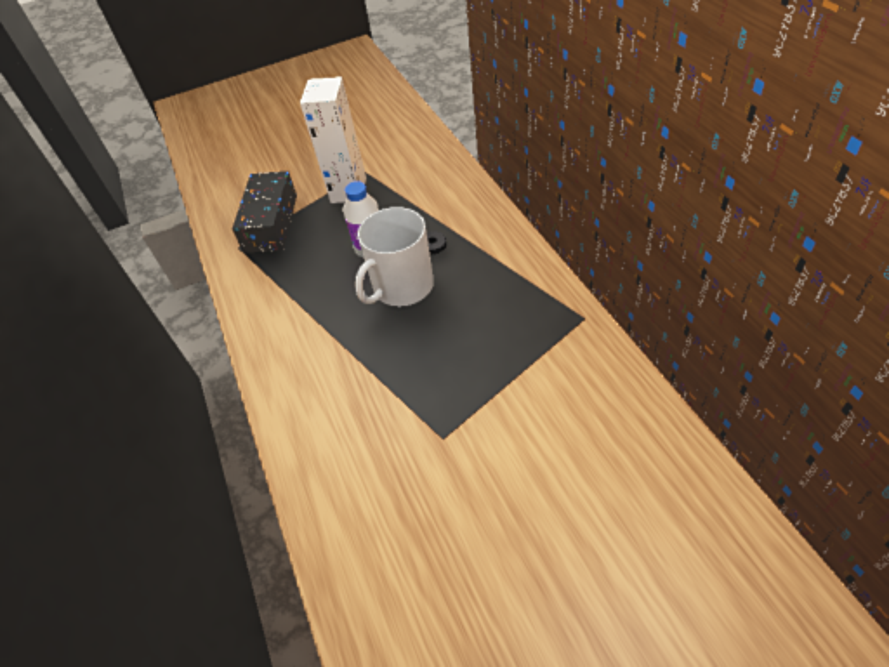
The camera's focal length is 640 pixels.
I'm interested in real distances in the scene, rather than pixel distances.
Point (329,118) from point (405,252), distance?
275 millimeters

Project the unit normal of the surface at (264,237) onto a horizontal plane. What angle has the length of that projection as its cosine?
0 deg

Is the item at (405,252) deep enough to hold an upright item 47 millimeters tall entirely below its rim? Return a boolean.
true

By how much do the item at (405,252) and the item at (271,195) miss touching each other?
173 millimeters

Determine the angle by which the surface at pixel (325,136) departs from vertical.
0 deg

